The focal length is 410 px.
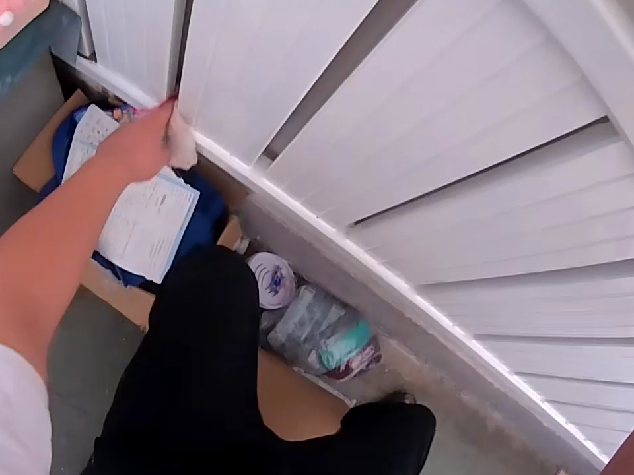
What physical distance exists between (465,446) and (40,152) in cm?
168.0

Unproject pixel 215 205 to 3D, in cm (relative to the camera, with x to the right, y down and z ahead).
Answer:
(-22.0, -7.0, 86.6)

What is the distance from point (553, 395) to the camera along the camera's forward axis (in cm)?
75.0

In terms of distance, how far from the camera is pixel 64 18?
40.1cm

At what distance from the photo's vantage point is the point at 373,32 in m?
0.28

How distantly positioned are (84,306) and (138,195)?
1.179 ft

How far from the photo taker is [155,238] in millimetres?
720

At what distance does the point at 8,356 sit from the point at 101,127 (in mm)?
636

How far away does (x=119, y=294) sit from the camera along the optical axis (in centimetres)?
84.9

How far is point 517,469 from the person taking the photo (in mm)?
1456

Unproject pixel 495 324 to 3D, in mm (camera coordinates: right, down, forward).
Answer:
(313, 146, 641)

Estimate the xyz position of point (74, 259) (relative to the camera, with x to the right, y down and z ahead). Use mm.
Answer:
(-219, 21, 321)

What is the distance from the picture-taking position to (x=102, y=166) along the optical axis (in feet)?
1.31

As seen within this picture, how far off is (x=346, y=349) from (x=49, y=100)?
928 mm

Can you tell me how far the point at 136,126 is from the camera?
473mm

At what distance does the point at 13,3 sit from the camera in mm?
296
